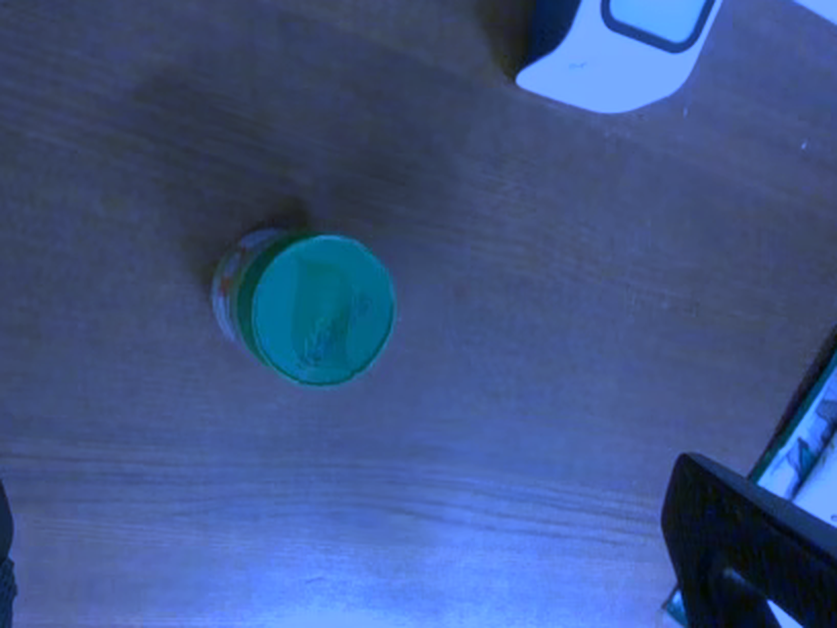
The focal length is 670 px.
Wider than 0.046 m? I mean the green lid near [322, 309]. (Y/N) Y.
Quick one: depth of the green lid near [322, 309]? I'd say 0.281 m.
